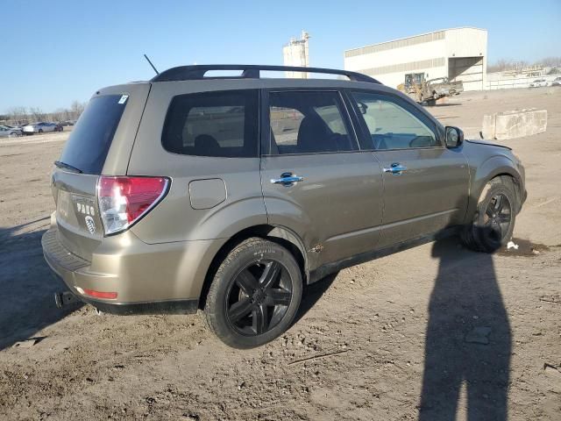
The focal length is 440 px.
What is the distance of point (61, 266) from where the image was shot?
9.79 ft

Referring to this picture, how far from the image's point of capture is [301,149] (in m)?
3.40

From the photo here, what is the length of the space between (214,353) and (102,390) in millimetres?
764

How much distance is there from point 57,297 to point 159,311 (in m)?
0.75

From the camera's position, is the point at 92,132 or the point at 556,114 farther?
the point at 556,114

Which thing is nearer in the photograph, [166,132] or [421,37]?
[166,132]

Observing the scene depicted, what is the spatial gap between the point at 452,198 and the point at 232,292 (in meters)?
2.40

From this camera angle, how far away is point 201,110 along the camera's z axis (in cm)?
302

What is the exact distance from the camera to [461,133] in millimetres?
4254

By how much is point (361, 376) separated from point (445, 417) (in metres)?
0.57

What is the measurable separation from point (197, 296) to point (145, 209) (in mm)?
680

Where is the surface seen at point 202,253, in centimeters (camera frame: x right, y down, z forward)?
(-50, 27, 285)

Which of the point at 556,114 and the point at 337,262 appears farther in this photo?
the point at 556,114

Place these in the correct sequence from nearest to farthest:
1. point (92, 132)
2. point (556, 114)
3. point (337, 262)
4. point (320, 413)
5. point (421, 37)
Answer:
point (320, 413), point (92, 132), point (337, 262), point (556, 114), point (421, 37)

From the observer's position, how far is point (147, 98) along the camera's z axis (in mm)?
2871

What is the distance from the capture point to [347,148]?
3621 mm

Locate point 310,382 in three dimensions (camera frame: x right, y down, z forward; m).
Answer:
(0.19, 1.09, 2.81)

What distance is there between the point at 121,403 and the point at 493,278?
3.30 meters

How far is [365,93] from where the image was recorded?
12.9 feet

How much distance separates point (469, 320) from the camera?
339 cm

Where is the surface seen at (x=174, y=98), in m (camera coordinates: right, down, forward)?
(-0.70, -0.74, 2.93)

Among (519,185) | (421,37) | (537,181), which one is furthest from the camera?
(421,37)

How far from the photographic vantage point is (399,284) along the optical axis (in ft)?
13.6
